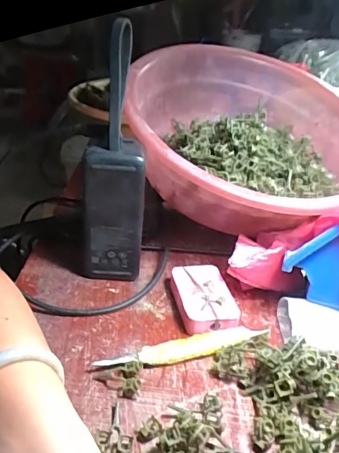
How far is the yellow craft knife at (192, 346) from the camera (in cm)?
34.5
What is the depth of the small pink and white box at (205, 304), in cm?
38.8
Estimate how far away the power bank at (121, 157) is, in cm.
36.9
